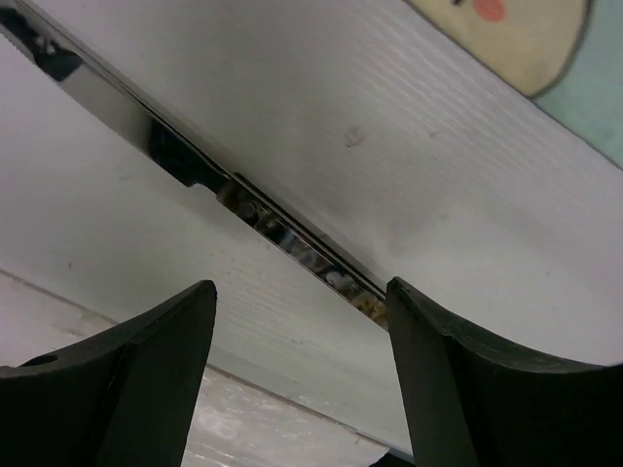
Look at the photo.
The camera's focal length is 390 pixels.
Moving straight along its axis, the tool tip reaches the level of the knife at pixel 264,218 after 2.4 cm.
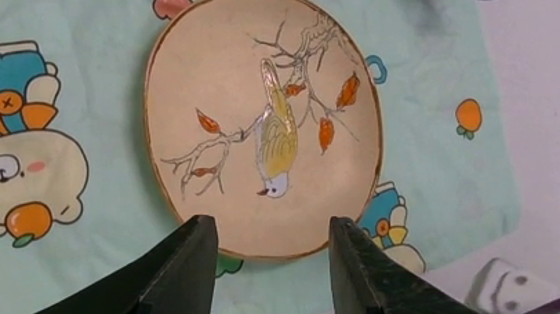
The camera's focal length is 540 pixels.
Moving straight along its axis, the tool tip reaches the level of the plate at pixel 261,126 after 19.5 cm.
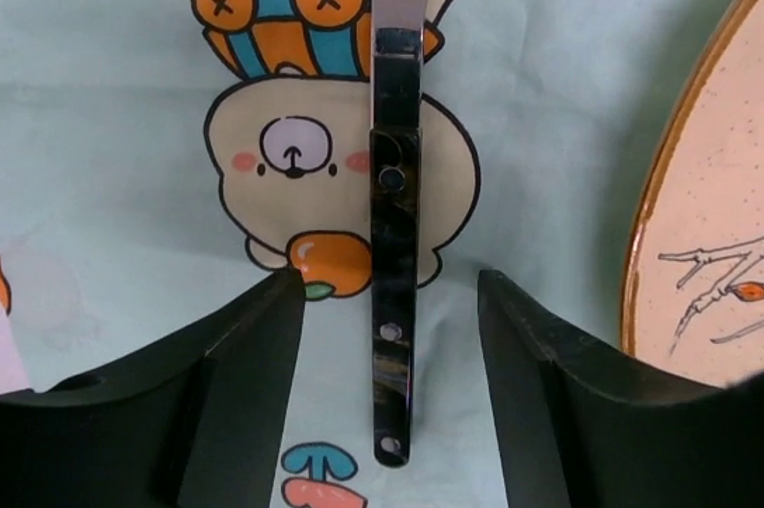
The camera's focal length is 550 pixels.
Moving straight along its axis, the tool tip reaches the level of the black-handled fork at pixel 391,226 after 0.6 cm.
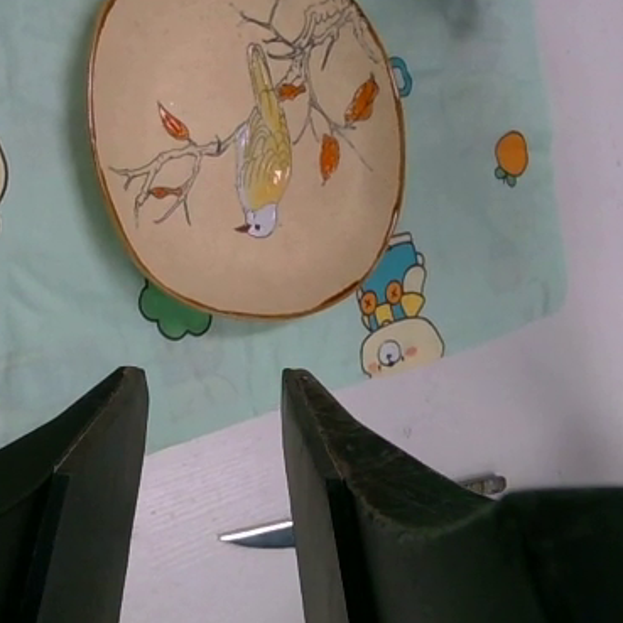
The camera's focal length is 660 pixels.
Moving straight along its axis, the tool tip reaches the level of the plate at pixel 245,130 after 21.4 cm.
